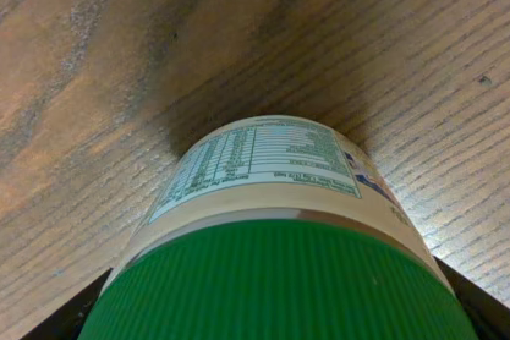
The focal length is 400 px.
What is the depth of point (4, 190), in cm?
13.6
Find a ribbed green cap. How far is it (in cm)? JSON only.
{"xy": [264, 295], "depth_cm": 5.4}
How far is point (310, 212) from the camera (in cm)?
6.9
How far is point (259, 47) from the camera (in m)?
0.116
